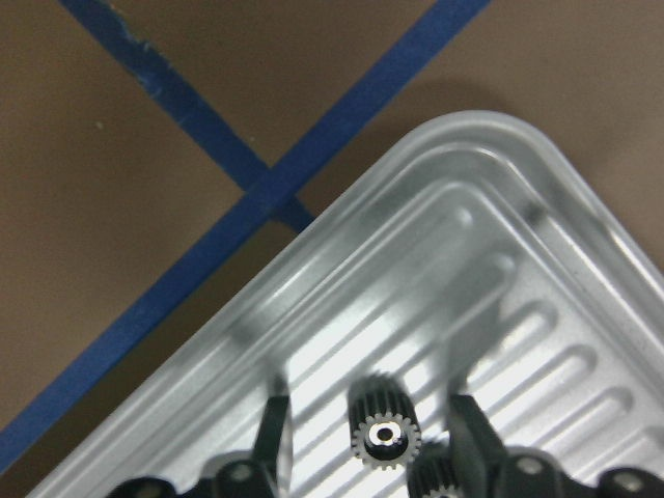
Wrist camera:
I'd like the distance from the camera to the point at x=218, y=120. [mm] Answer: approx. 133 millimeters
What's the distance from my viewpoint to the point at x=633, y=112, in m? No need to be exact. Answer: approx. 0.13 meters
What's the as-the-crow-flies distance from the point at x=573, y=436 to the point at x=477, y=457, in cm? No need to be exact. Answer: approx. 5 centimeters
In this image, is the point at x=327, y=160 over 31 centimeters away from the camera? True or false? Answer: false
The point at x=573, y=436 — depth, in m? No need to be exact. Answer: approx. 0.16 meters
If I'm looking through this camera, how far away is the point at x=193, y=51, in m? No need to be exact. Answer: approx. 0.13 meters
